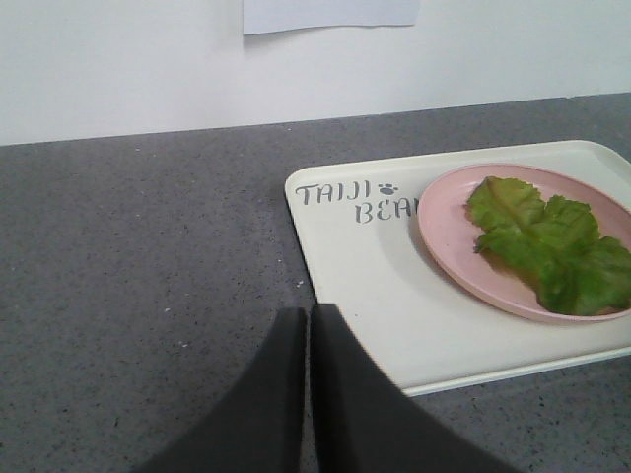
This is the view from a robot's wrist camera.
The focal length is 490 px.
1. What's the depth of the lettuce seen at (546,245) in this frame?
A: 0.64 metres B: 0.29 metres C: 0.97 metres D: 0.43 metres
D: 0.43 metres
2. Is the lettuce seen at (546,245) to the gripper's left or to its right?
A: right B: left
A: right
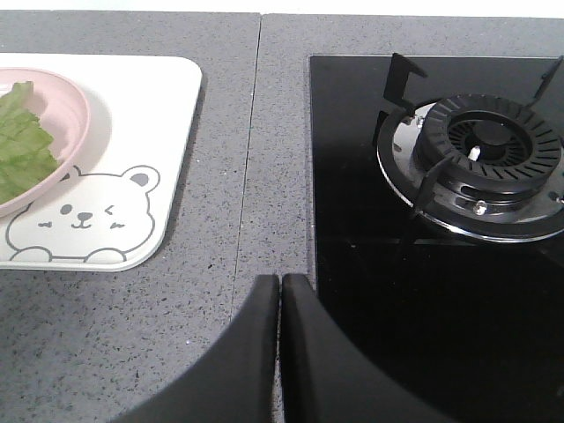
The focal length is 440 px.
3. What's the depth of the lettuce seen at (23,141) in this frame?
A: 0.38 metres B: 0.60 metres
A: 0.38 metres
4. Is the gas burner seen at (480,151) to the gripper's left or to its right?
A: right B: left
A: right
